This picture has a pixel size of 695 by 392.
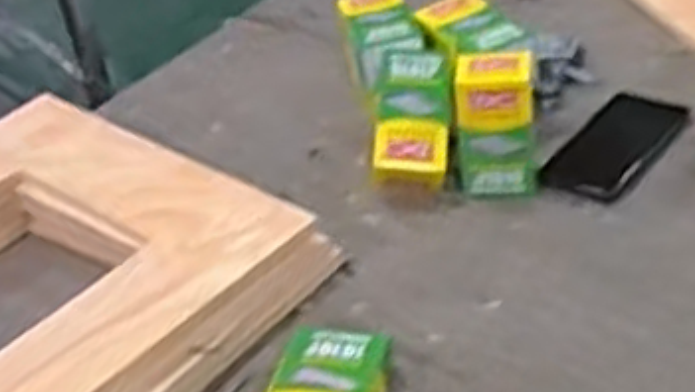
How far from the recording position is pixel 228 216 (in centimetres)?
97.8

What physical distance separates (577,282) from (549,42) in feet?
1.15

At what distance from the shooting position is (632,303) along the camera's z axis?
90.9 cm

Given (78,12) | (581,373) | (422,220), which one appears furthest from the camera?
(78,12)

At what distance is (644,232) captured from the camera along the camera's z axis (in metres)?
0.98

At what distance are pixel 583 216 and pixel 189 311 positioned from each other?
0.35 meters

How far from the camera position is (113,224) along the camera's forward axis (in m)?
1.05

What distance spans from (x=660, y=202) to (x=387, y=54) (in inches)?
10.90

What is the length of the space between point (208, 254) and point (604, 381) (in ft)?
1.08

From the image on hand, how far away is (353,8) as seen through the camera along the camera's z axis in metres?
1.17

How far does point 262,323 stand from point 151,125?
0.36 m

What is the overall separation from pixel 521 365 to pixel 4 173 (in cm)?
52.7

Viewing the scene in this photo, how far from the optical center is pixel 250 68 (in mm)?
1295

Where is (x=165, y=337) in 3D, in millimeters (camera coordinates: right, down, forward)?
(-138, 107, 873)

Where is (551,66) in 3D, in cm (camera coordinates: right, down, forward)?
(20.6, -13.1, 118.7)

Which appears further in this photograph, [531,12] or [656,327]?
[531,12]

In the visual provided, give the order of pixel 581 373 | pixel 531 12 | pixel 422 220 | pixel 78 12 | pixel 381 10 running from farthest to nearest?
pixel 78 12, pixel 531 12, pixel 381 10, pixel 422 220, pixel 581 373

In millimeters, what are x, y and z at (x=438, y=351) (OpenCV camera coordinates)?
(69, 118, 892)

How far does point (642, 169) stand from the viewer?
3.447 ft

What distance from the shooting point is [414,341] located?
897 mm

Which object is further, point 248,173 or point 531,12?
point 531,12

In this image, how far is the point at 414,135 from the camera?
1.03 meters
